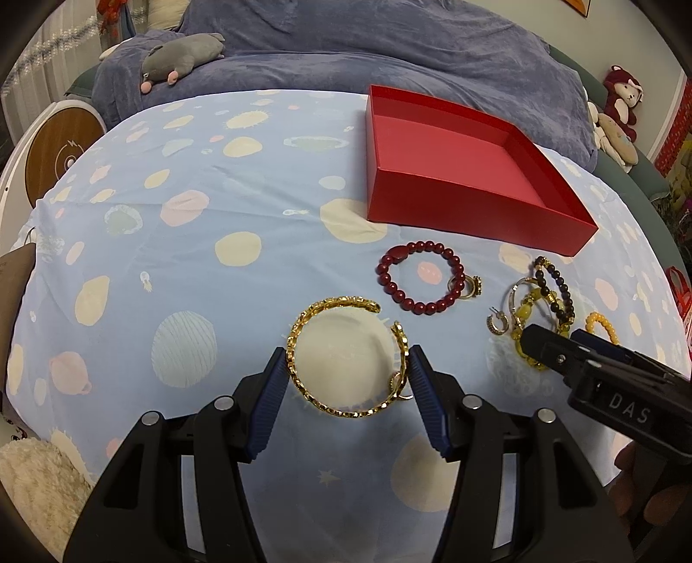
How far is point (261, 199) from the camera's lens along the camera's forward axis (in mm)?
209

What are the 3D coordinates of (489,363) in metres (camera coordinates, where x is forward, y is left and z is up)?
(0.148, -0.092, -0.053)

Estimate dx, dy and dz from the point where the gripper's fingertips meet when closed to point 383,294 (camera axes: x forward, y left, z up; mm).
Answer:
(39, -24, 26)

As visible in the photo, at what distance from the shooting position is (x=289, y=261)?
17.6 cm

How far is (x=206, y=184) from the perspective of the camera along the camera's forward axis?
0.216 m

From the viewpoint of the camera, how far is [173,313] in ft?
0.475

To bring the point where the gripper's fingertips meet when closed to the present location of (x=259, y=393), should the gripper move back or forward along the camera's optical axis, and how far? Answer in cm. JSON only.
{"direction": "back", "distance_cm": 4.8}

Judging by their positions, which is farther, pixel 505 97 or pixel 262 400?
pixel 505 97

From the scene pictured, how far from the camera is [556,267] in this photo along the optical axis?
0.670 feet

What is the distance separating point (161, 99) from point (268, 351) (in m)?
1.076

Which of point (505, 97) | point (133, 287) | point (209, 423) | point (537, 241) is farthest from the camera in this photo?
point (505, 97)

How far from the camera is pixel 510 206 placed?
0.176m

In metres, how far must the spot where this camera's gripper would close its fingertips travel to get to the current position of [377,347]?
0.026

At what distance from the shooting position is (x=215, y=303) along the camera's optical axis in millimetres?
153

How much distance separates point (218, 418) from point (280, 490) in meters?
0.071

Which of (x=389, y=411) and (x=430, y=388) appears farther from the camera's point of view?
(x=389, y=411)

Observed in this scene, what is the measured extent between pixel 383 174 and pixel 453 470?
0.186m

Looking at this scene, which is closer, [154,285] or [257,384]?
[257,384]

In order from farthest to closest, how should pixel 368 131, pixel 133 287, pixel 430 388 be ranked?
pixel 368 131 → pixel 133 287 → pixel 430 388

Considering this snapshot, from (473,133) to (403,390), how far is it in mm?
392

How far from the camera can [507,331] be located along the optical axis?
0.532ft

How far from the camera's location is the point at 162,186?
213 millimetres

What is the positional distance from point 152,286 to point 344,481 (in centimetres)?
17.3

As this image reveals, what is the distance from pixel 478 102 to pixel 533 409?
99.6 centimetres

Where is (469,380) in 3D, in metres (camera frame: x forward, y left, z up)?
(0.141, -0.074, -0.060)

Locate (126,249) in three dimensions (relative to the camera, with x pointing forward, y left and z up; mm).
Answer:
(167, 186, 27)

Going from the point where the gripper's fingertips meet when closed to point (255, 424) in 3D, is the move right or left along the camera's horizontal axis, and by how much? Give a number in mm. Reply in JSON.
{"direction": "left", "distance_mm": 28}
